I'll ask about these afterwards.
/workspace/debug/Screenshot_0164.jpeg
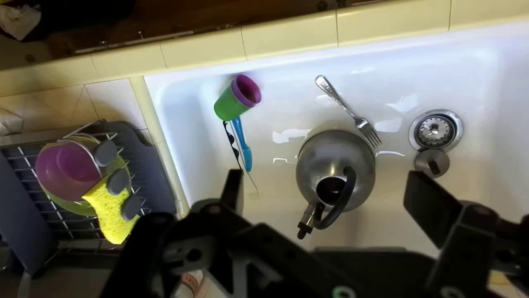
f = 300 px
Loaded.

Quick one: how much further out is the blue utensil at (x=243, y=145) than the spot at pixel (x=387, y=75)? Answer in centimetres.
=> Depth-wise, the blue utensil at (x=243, y=145) exceeds the spot at pixel (x=387, y=75) by 16.0 cm.
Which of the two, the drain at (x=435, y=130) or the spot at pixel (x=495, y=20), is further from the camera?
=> Between the drain at (x=435, y=130) and the spot at pixel (x=495, y=20), the one lying at greater depth is the drain at (x=435, y=130).
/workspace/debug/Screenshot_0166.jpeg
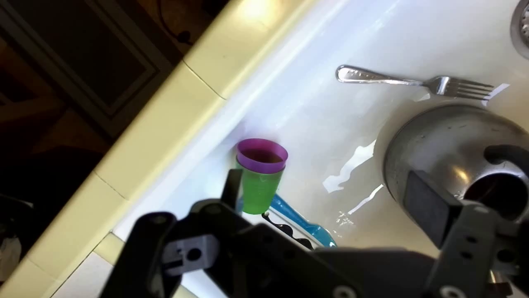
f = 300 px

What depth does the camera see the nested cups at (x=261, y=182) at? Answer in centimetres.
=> The distance from the camera to the nested cups at (x=261, y=182) is 43.1 cm.
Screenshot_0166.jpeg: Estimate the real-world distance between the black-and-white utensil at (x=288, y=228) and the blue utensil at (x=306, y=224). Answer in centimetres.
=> The black-and-white utensil at (x=288, y=228) and the blue utensil at (x=306, y=224) sit about 3.3 cm from each other.
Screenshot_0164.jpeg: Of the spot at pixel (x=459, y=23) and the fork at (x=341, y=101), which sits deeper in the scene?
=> Between the spot at pixel (x=459, y=23) and the fork at (x=341, y=101), the object deeper in the scene is the fork at (x=341, y=101).
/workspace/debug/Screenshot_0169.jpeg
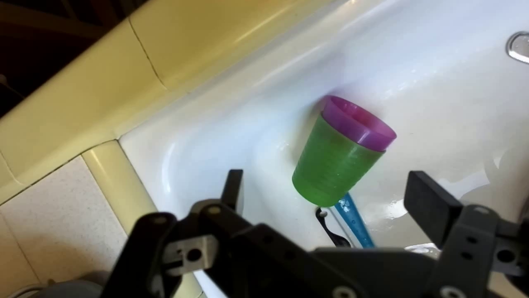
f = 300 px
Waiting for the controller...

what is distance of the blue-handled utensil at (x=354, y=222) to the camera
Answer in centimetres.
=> The picture puts the blue-handled utensil at (x=354, y=222) at a depth of 36.5 cm.
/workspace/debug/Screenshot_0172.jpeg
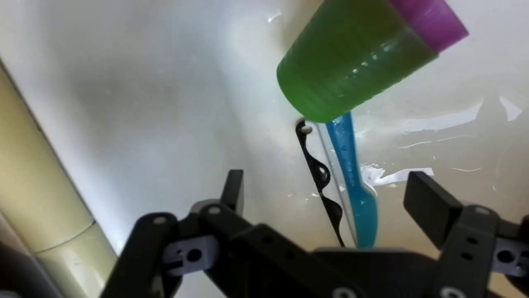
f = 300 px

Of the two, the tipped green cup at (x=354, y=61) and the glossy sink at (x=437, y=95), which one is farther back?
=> In terms of distance to the camera, between the tipped green cup at (x=354, y=61) and the glossy sink at (x=437, y=95) the larger belongs to the glossy sink.
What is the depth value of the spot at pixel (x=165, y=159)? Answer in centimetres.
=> The spot at pixel (x=165, y=159) is at a depth of 30.5 cm.
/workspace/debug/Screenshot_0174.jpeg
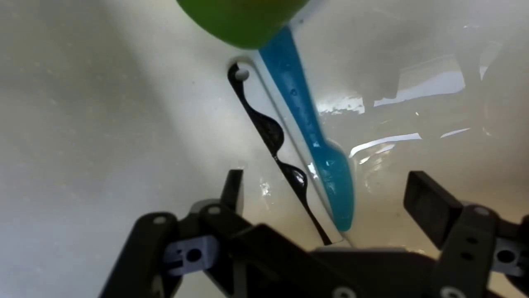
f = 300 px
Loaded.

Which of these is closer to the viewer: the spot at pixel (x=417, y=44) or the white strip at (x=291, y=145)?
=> Of the spot at pixel (x=417, y=44) and the white strip at (x=291, y=145), the camera is closer to the spot at pixel (x=417, y=44).
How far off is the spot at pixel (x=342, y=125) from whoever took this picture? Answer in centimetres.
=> The estimated depth of the spot at pixel (x=342, y=125) from the camera is 21.6 cm.
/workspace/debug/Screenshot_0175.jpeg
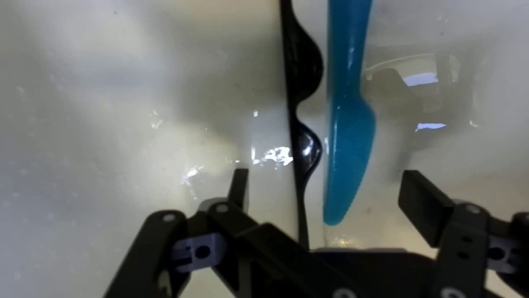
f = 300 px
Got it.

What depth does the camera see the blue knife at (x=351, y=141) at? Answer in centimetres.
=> The depth of the blue knife at (x=351, y=141) is 13.2 cm.
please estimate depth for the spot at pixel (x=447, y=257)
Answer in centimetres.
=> Looking through the camera, the spot at pixel (x=447, y=257) is about 8.2 cm away.
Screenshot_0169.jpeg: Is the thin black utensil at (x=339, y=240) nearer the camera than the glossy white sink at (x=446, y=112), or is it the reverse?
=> In the depth comparison of the thin black utensil at (x=339, y=240) and the glossy white sink at (x=446, y=112), the closer one is the glossy white sink.
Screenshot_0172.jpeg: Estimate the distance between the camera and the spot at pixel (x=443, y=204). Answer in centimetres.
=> The depth of the spot at pixel (x=443, y=204) is 12.6 cm.
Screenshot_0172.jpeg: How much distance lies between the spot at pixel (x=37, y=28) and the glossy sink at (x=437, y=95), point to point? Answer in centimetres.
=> Going straight from the spot at pixel (x=37, y=28) to the glossy sink at (x=437, y=95) covers 34.6 cm.
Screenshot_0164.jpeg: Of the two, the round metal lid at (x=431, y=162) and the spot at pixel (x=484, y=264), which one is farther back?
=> Of the round metal lid at (x=431, y=162) and the spot at pixel (x=484, y=264), the one farther from the camera is the round metal lid at (x=431, y=162).
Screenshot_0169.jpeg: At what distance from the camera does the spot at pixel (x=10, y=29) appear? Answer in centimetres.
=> From where the picture was taken, the spot at pixel (x=10, y=29) is about 79.1 cm away.
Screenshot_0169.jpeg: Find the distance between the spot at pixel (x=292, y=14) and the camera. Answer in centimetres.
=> Looking through the camera, the spot at pixel (x=292, y=14) is about 17.6 cm away.
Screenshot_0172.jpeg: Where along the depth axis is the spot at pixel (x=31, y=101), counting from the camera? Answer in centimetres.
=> The distance from the camera to the spot at pixel (x=31, y=101) comes out to 30.8 cm.
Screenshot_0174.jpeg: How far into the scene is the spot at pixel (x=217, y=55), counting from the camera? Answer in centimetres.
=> The spot at pixel (x=217, y=55) appears at a camera distance of 19.9 cm.
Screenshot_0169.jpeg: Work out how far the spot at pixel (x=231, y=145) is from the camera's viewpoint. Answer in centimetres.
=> The camera sees the spot at pixel (x=231, y=145) at a depth of 33.9 cm.
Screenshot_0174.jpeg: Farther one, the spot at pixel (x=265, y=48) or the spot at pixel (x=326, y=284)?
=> Out of the spot at pixel (x=265, y=48) and the spot at pixel (x=326, y=284), the one further from the camera is the spot at pixel (x=265, y=48).
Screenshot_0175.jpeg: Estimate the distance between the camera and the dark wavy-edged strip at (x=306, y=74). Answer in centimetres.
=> The dark wavy-edged strip at (x=306, y=74) sits 14.2 cm from the camera.
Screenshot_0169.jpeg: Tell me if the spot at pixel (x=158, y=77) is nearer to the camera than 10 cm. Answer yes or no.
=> no
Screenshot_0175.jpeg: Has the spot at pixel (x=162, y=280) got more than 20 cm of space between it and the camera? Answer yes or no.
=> no
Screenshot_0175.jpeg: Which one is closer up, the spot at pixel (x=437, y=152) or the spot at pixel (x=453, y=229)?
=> Weighing the spot at pixel (x=437, y=152) against the spot at pixel (x=453, y=229) for camera distance, the nearer is the spot at pixel (x=453, y=229).
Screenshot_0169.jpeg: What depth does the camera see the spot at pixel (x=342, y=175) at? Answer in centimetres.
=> The estimated depth of the spot at pixel (x=342, y=175) from the camera is 29.3 cm.
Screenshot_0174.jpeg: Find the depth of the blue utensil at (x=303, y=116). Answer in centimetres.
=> The blue utensil at (x=303, y=116) appears at a camera distance of 21.4 cm.
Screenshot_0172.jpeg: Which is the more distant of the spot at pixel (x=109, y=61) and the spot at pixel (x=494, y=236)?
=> Seen from the camera, of the spot at pixel (x=109, y=61) and the spot at pixel (x=494, y=236) the further one is the spot at pixel (x=109, y=61).
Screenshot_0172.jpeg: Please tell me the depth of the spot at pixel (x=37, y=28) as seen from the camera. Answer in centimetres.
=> The distance from the camera to the spot at pixel (x=37, y=28) is 27.0 cm.
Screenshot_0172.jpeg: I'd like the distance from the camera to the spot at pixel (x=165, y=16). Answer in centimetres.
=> From the look of it, the spot at pixel (x=165, y=16) is 24.4 cm from the camera.
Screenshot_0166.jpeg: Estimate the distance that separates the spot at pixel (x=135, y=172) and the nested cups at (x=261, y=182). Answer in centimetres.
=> The segment joining the spot at pixel (x=135, y=172) and the nested cups at (x=261, y=182) has a length of 17.2 cm.
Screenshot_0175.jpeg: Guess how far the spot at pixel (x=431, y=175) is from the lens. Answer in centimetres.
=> Looking through the camera, the spot at pixel (x=431, y=175) is about 17.2 cm away.
